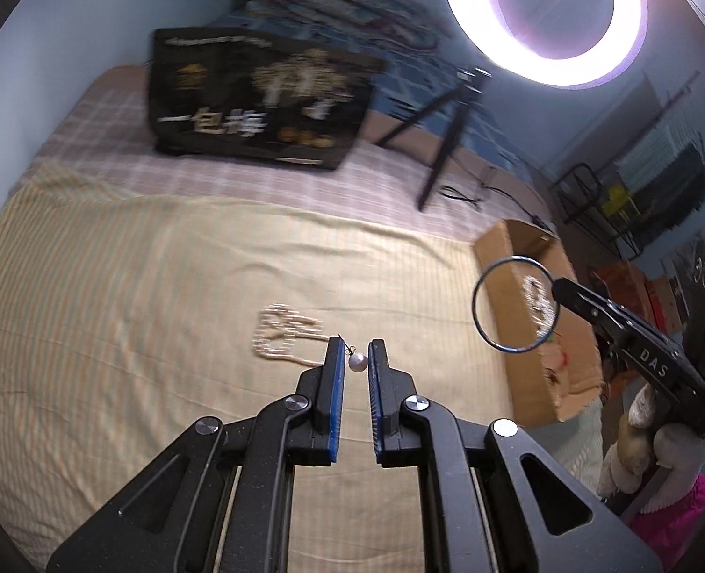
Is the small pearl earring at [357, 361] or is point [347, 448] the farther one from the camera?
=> Point [347, 448].
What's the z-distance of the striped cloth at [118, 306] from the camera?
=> 17.3 cm.
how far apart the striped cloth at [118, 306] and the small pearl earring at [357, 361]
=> 19.3 cm.
